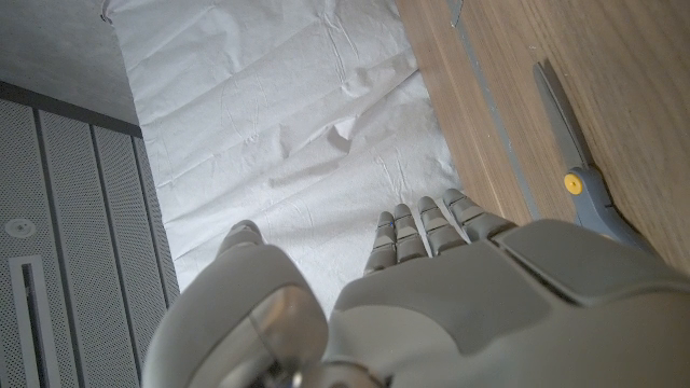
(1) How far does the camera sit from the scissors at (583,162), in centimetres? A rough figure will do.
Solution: 18
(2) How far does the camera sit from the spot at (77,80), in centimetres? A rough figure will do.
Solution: 110
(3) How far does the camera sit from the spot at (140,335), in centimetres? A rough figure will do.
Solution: 119
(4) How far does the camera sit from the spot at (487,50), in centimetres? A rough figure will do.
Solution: 28
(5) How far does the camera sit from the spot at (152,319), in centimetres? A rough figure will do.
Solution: 126
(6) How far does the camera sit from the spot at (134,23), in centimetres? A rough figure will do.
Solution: 82
